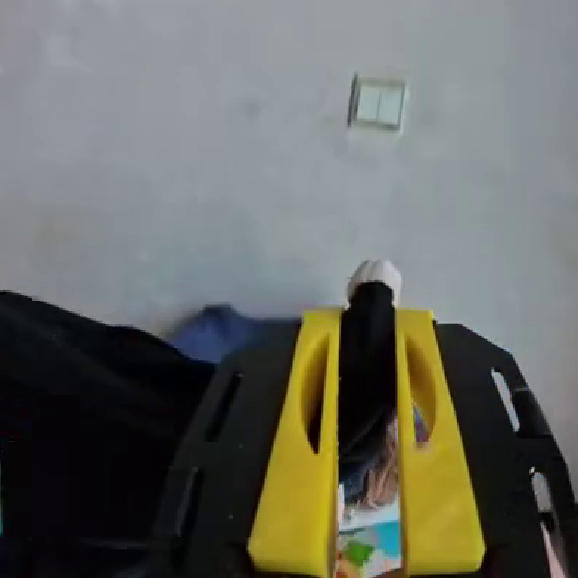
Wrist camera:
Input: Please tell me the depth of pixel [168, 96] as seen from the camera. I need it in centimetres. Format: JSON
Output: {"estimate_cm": 102.2}
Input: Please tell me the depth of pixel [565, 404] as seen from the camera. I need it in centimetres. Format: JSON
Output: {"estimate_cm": 131.4}
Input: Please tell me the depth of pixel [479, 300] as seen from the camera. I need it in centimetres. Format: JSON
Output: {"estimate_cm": 118.5}
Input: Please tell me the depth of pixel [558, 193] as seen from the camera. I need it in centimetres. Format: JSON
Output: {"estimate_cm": 106.6}
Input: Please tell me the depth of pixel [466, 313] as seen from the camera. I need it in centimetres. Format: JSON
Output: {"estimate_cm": 119.4}
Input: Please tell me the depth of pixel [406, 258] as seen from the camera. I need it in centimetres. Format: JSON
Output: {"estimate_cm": 114.4}
